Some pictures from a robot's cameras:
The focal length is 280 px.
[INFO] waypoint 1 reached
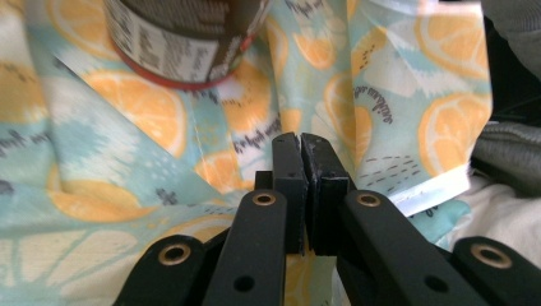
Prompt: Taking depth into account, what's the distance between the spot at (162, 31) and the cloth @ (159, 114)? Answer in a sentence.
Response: It comes to 4 cm.

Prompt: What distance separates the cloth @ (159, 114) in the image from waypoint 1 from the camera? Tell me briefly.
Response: About 12 cm.

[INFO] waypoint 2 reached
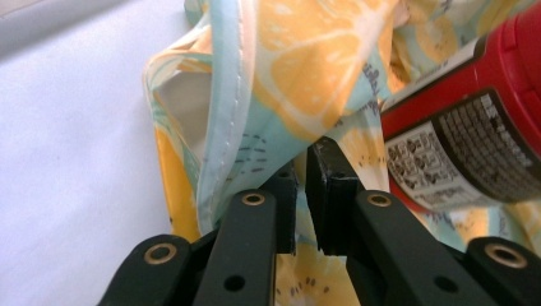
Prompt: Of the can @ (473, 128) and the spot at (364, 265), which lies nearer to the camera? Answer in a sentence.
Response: The spot at (364, 265) is closer to the camera.

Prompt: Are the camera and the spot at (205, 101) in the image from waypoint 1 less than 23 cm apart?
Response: yep

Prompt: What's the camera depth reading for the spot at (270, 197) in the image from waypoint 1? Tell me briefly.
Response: Approximately 8 cm.

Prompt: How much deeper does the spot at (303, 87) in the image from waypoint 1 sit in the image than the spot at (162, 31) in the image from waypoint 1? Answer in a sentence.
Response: The spot at (303, 87) in the image from waypoint 1 is farther by 5 cm.

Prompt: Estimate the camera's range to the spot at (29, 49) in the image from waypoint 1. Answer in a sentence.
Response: Its depth is about 11 cm.

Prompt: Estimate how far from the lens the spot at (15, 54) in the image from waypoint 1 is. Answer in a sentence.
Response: It's about 10 cm away.

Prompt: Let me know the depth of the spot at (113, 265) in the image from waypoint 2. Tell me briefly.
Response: 8 cm or so.

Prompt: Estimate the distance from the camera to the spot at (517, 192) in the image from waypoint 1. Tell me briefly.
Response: 22 cm, roughly.

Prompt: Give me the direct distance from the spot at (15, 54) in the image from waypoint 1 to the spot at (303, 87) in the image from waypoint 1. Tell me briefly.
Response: About 12 cm apart.

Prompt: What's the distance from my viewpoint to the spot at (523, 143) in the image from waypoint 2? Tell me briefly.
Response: About 8 cm.

